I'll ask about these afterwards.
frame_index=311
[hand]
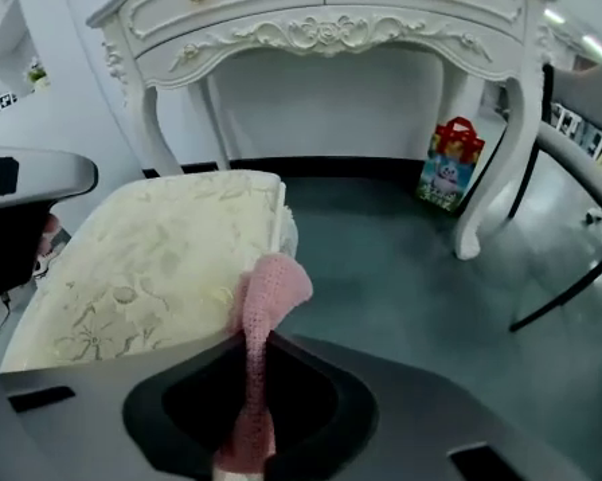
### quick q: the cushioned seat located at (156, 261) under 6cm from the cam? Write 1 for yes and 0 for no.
0

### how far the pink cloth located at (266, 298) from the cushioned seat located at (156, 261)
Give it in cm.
Roughly 9.5cm.

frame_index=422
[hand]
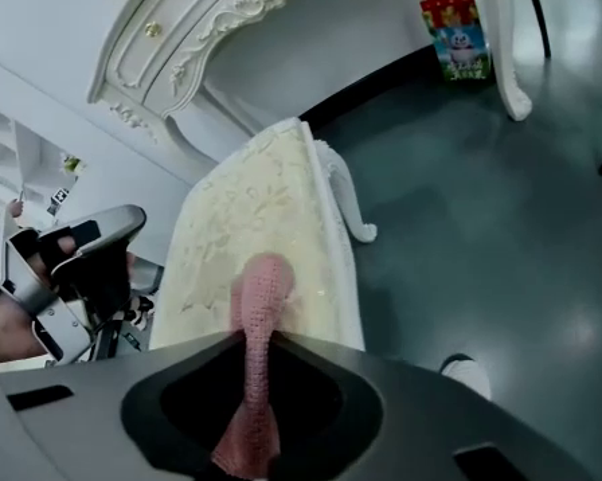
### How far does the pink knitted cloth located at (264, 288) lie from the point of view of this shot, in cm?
Roughly 10.1cm.

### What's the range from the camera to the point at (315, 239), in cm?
Roughly 14.8cm.

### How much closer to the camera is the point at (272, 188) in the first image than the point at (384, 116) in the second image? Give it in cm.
51.2cm.

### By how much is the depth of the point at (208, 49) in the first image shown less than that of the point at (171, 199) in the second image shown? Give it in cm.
78.5cm.

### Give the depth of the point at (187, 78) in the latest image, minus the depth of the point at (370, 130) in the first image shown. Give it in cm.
-44.4cm.

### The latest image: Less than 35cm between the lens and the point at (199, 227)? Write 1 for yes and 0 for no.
1

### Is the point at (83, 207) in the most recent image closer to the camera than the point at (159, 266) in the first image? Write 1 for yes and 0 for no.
0

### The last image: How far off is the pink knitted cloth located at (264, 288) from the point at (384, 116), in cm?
Roughly 86.9cm.

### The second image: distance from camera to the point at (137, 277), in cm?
Roughly 125.4cm.

